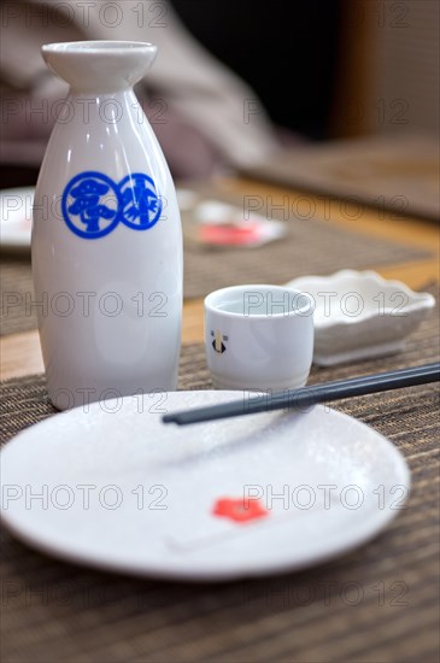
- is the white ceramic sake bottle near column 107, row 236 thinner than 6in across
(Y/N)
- Y.
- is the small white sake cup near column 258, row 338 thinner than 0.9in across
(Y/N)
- N.
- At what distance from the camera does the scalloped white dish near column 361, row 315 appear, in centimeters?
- 77.3cm.
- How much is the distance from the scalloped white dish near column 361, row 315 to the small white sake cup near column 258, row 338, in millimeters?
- 108mm.
